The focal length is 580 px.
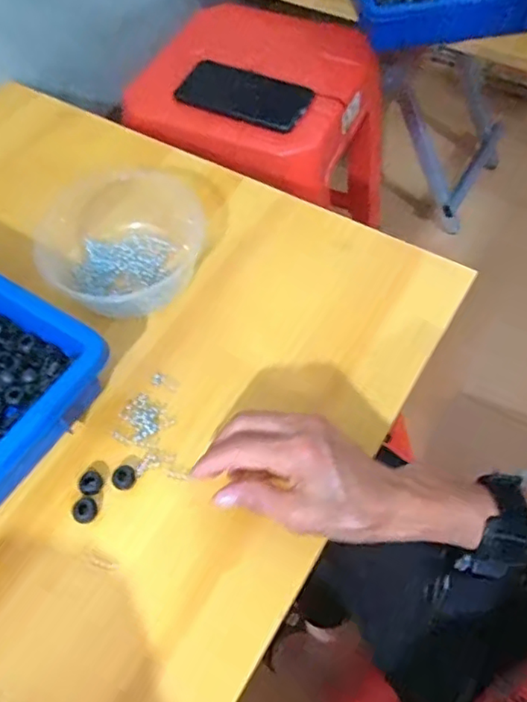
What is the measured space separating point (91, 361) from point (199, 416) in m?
0.09

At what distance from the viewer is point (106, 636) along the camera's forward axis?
0.37 metres

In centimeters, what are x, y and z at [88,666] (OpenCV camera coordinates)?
(-10.9, 19.6, 36.4)

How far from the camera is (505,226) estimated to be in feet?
3.56

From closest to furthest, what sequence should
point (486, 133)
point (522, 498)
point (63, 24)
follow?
point (522, 498)
point (63, 24)
point (486, 133)

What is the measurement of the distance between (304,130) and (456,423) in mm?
538

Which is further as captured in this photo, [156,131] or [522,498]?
[156,131]

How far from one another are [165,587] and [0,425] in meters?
0.17

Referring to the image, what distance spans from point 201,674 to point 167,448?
14.9cm

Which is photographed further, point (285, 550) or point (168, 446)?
point (168, 446)

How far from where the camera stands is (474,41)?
62.3 centimetres

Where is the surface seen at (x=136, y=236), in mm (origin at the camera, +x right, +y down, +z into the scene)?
(-115, -104, 526)

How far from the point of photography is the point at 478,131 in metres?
1.07

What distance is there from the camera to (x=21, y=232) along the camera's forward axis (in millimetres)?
548

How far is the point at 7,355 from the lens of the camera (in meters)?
0.46

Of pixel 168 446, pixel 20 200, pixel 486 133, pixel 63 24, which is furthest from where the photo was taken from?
pixel 486 133

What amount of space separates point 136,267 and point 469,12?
42.8cm

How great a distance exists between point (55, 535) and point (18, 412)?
3.83 inches

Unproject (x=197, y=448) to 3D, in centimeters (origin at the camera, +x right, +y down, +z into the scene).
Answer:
(-4.8, 7.2, 42.8)

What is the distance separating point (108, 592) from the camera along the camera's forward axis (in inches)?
15.12

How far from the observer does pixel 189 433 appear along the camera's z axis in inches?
17.14

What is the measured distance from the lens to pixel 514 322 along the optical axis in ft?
3.42

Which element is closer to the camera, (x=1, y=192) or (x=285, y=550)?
(x=285, y=550)
